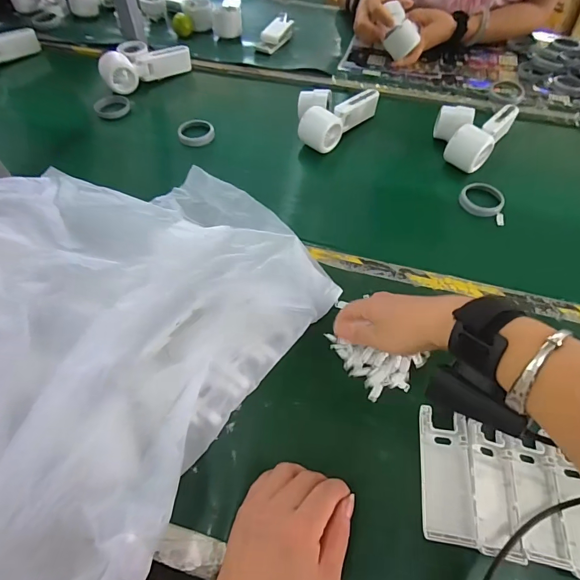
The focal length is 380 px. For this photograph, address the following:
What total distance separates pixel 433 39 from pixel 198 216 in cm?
63.8

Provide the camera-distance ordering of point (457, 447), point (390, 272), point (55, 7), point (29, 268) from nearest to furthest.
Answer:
1. point (457, 447)
2. point (29, 268)
3. point (390, 272)
4. point (55, 7)

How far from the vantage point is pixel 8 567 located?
0.825 feet

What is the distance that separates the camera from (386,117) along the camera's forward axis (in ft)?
2.236

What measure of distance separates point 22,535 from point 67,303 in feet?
0.620

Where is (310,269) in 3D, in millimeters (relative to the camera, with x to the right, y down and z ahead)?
(22, -22, 419)

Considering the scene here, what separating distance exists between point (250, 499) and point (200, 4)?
96.3 cm

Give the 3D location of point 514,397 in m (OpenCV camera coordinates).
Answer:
(0.137, 0.066, 0.234)

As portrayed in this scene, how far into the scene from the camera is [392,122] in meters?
0.674

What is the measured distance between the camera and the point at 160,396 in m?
0.346

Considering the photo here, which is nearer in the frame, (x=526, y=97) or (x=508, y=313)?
(x=508, y=313)

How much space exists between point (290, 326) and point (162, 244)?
16.9 cm

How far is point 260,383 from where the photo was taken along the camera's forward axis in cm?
37.2

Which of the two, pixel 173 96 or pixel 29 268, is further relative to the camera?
pixel 173 96

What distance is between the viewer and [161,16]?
892 mm

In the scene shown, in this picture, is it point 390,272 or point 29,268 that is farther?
point 390,272

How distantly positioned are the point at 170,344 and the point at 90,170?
1.079 meters

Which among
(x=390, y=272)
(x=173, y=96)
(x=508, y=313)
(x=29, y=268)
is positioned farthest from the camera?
(x=173, y=96)

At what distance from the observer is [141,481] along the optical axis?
29.9 centimetres

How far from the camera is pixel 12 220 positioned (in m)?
0.398

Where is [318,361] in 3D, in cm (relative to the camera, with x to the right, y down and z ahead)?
(2.9, 7.2, 38.8)

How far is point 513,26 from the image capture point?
0.860 m

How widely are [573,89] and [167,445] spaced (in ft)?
2.900
